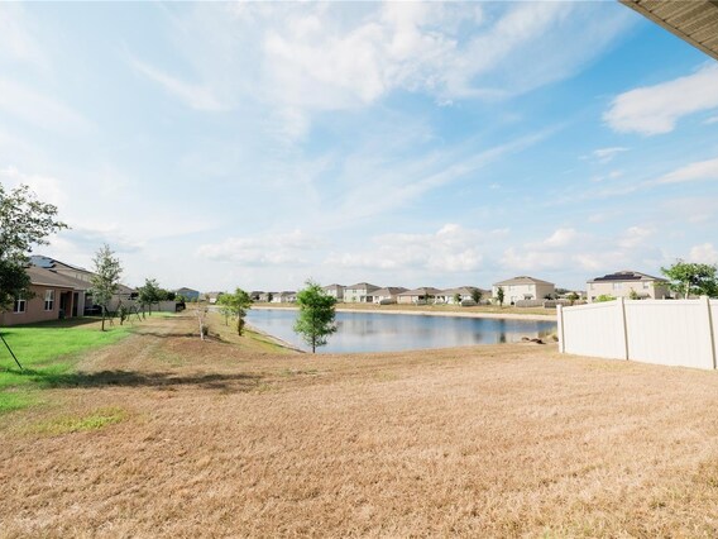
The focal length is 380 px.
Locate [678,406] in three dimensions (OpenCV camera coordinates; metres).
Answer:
(6.51, 2.81, 8.14)

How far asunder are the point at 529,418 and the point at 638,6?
6.67 m

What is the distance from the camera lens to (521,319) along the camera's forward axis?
72.2m

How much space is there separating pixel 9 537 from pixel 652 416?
993 cm

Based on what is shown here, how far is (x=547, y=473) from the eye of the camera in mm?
5115

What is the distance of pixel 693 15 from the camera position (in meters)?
3.81

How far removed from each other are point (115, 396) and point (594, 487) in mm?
10101

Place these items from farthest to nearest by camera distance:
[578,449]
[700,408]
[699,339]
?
1. [699,339]
2. [700,408]
3. [578,449]

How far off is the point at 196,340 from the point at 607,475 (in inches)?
837

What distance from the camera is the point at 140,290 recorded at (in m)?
44.8

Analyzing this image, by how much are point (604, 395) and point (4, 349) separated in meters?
21.3

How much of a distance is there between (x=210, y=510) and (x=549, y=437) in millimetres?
5343

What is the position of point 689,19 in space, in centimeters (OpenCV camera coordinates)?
(320, -243, 387)

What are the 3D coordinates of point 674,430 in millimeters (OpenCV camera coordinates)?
(5228, 2680, 6615)

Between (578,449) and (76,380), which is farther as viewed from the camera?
(76,380)

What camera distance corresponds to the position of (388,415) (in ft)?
26.0

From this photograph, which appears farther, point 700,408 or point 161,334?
point 161,334

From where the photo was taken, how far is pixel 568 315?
18212mm

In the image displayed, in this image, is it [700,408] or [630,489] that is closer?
[630,489]

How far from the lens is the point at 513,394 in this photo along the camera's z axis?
9.71 meters

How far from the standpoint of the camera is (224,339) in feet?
85.9

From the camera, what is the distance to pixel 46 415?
7.68m

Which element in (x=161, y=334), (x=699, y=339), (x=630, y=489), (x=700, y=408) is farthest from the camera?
(x=161, y=334)
